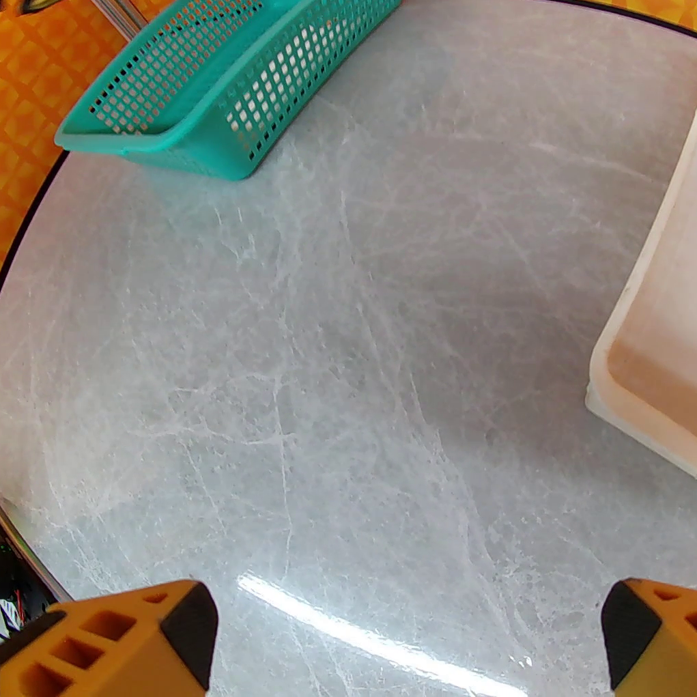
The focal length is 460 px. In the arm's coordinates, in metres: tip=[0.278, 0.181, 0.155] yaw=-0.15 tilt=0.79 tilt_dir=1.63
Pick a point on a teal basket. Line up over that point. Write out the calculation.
Teal basket: at (246, 64)
Spot straight below the gripper: (462, 544)
Error right in the picture ≈ -0.110 m
Error up in the picture ≈ 0.279 m
Picture right, in the arm's axes = (cos(yaw), sin(yaw)) = (cos(-0.15), sin(-0.15)) = (0.989, -0.149)
Picture up, in the arm's axes = (-sin(yaw), cos(yaw)) = (0.149, 0.989)
Move = error right × picture right + error up × picture up = -0.110 × (0.989, -0.149) + 0.279 × (0.149, 0.989) = (-0.067, 0.292) m
New position = tip + move = (0.278, 0.181) + (-0.067, 0.292) = (0.211, 0.473) m
Distance to move = √((-0.067)² + 0.292²) = 0.300 m
Lined up before moving (within 0.02 m)? 0.300 ≥ 0.02, so no
